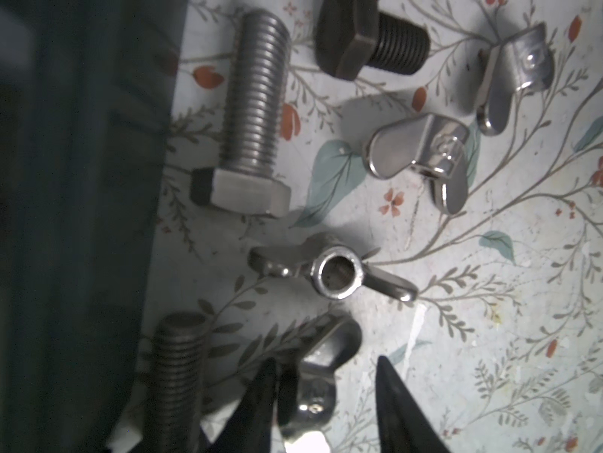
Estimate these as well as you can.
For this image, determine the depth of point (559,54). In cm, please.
Its depth is about 10.2 centimeters.
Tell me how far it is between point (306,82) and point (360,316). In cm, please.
Around 8.5 centimeters.
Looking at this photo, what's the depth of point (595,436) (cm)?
The camera is 15.5 centimeters from point (595,436).
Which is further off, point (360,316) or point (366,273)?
Point (360,316) is farther.
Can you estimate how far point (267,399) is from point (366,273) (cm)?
I'd say 4.7 centimeters.
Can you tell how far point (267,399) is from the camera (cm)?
Maybe 7.8 centimeters.
